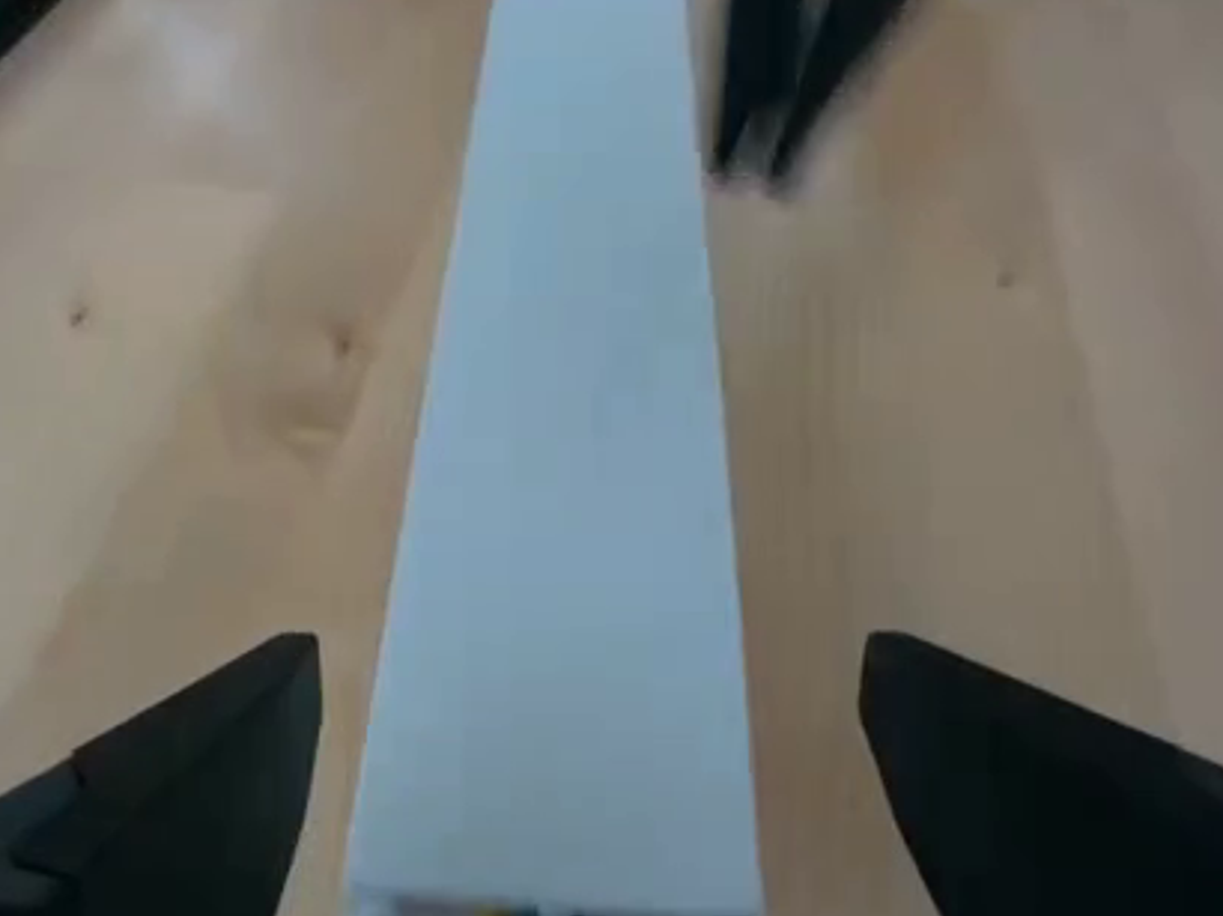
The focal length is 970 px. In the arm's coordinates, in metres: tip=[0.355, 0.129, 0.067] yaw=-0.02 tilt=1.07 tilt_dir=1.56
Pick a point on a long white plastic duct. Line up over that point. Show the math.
Long white plastic duct: pixel (571, 529)
Going straight down, the gripper lands at: (602, 722)
Gap right in the image ≈ -0.003 m
Gap up in the image ≈ 0.027 m
Image right, in the arm's axes = (cos(yaw), sin(yaw)) = (cos(-0.02), sin(-0.02)) = (1.000, -0.020)
Image up, in the arm's axes = (-sin(yaw), cos(yaw)) = (0.020, 1.000)
Move = gap right × image right + gap up × image up = -0.003 × (1.000, -0.020) + 0.027 × (0.020, 1.000) = (-0.002, 0.027) m
Goal = tip + move = (0.355, 0.129) + (-0.002, 0.027) = (0.353, 0.156) m
Distance to move = √((-0.002)² + 0.027²) = 0.027 m
Lined up to begin with (within 0.02 m)? 0.027 ≥ 0.02, so no
